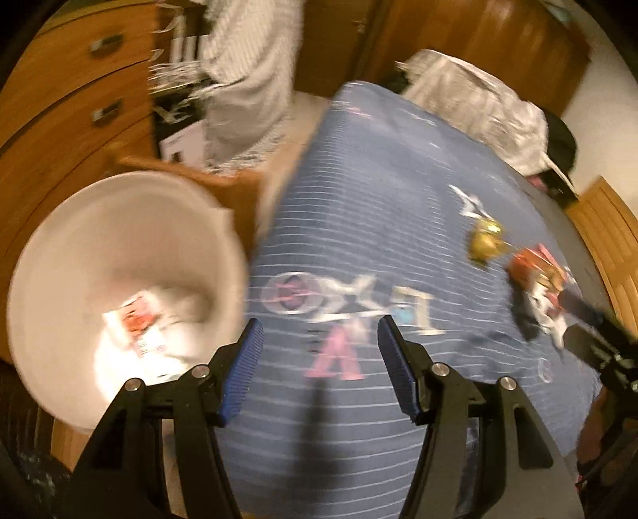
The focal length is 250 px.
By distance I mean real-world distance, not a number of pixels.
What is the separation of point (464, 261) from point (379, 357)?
0.208m

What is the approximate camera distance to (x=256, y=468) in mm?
106

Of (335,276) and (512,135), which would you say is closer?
(335,276)

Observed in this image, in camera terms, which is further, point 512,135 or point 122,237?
point 512,135

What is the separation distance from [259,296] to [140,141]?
67.0 centimetres

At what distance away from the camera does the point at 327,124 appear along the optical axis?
436mm

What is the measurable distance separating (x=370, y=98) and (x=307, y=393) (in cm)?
84.9

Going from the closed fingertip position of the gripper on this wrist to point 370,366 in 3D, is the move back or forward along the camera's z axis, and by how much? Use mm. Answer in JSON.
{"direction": "forward", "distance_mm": 31}

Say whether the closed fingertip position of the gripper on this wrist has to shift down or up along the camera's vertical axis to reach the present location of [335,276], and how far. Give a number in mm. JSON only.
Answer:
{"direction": "up", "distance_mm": 27}

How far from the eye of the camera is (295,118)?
5.007 feet

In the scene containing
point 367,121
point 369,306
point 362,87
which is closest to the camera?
point 369,306

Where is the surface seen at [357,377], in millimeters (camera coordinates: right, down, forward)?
(24, 75, 153)

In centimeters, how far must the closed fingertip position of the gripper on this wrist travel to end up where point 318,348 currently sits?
3.4

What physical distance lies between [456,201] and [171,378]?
1.775ft

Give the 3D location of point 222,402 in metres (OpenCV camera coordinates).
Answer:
(-0.030, 0.041, 0.062)

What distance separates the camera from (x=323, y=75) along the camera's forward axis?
182.3 cm

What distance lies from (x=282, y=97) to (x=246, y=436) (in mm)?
1470

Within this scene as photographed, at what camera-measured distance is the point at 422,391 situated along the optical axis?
0.218 feet

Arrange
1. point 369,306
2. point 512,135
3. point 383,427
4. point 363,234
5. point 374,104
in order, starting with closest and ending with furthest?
point 383,427 → point 369,306 → point 363,234 → point 374,104 → point 512,135

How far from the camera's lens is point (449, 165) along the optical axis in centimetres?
53.5

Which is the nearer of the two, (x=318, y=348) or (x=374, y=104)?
(x=318, y=348)

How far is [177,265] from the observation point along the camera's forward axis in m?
0.264

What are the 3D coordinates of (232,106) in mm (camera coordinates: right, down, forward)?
(-349, -622, 759)

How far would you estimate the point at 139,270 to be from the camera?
26.0 centimetres

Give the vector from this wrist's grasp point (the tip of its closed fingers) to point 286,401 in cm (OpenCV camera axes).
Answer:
(-2.1, 4.7, 0.2)

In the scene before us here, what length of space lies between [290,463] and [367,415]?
5.9 cm

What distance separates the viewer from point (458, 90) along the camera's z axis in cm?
100.7
